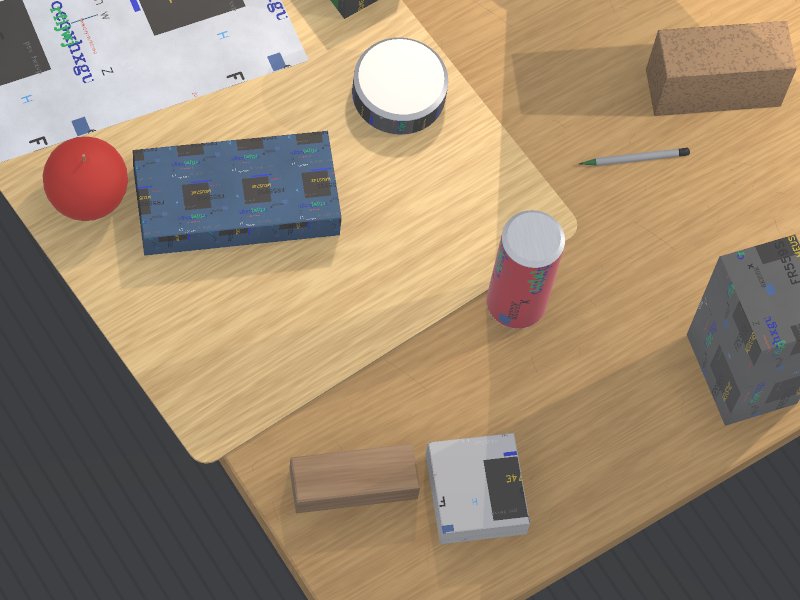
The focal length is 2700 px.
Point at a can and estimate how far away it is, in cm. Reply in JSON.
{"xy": [525, 269], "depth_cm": 224.6}
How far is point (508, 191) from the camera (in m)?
2.42
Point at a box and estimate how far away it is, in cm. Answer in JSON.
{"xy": [720, 68], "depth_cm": 240.2}
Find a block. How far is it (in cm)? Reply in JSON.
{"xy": [354, 478], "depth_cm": 226.2}
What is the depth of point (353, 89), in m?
2.42
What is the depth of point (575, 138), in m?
2.45
